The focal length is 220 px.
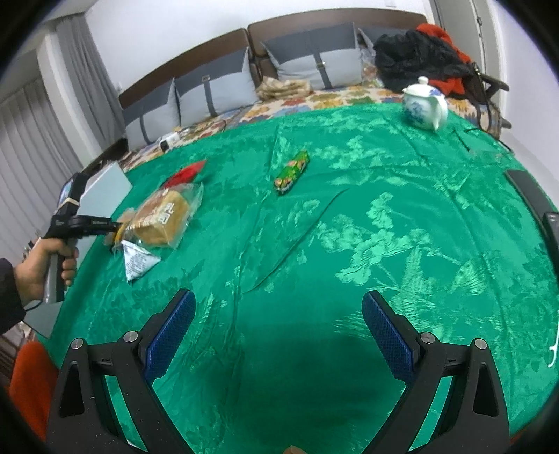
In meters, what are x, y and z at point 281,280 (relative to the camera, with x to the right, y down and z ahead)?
(0.005, 0.046, 0.198)

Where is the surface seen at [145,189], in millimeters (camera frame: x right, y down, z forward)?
(-345, -110, 488)

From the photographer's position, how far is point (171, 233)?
0.265 metres

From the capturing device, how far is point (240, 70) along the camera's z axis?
108.0 cm

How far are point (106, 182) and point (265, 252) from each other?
0.521 m

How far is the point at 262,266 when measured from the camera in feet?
0.707

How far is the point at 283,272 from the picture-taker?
204 mm

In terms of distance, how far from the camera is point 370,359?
127 mm

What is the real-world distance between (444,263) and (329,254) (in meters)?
0.115

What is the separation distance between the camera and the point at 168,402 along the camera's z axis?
5.15 inches

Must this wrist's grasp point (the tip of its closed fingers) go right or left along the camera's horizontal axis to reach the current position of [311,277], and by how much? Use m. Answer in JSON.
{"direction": "right", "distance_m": 0.030}

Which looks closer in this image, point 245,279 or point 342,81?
point 245,279

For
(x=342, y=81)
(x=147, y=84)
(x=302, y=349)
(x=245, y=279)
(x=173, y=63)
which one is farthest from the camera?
(x=147, y=84)

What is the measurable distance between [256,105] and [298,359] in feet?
4.221

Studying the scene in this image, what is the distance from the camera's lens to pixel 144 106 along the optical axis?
4.064 ft

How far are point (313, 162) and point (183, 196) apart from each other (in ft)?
0.673

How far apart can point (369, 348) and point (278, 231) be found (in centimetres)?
15.6

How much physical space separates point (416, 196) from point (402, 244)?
0.264ft

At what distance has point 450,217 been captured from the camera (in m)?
0.184

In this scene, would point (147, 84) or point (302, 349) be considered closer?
point (302, 349)

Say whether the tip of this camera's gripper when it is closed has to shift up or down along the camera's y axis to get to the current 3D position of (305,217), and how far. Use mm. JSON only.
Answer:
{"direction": "up", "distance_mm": 52}

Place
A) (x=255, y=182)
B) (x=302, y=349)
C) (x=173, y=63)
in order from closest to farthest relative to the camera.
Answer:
(x=302, y=349)
(x=255, y=182)
(x=173, y=63)

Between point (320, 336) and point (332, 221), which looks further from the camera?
point (332, 221)

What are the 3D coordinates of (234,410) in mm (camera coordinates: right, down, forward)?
(-32, 138, 121)

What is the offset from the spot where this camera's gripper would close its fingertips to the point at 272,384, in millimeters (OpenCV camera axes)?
(-4, 79, 4)

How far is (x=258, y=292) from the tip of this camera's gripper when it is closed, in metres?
0.071

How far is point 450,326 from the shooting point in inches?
4.63
